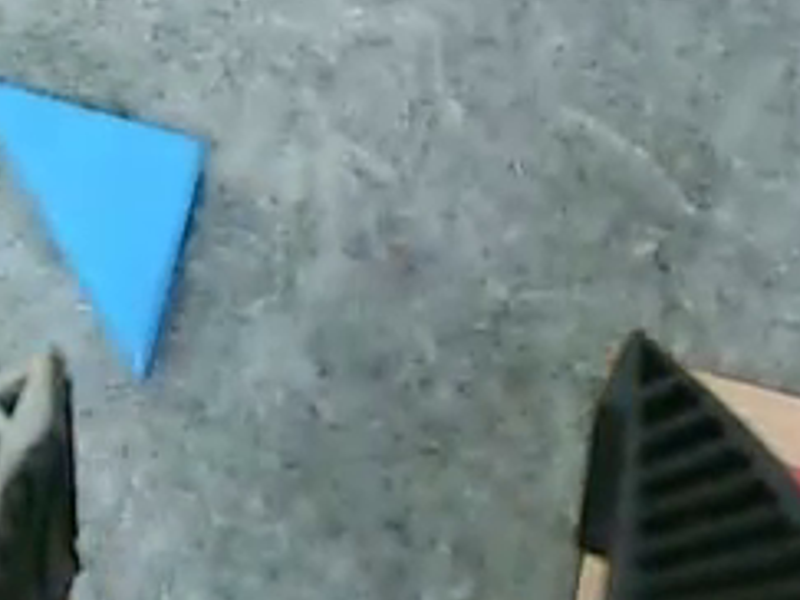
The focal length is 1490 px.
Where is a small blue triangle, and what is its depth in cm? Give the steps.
Location: (100, 212)
Opposite edges: (50, 233), (202, 141)
Size in the image = sqrt((202 - 50)^2 + (233 - 141)^2) = 178 px
True size ≈ 2.4 cm
Distance from the camera = focal length * true size / size in the image = 1490 * 2.4 / 178 = 20.1 cm
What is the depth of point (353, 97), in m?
0.211
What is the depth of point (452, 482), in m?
0.198
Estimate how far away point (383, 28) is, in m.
0.214
